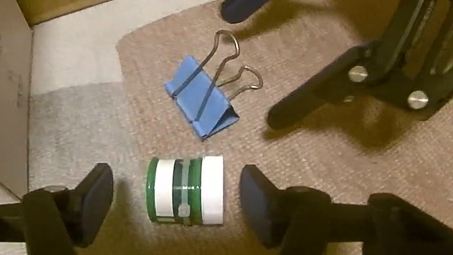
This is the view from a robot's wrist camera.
**Question:** I need to know whether the small green-and-white spool seen at x=183, y=190 is too wide for fingers that open to 6cm. Is it? Write 1 for yes and 0 for no.
**Answer:** 0

**Question:** If you start at the blue binder clip seen at x=209, y=112 and move toward the small green-and-white spool seen at x=183, y=190 in the picture, do you go down or up?
**Answer:** down

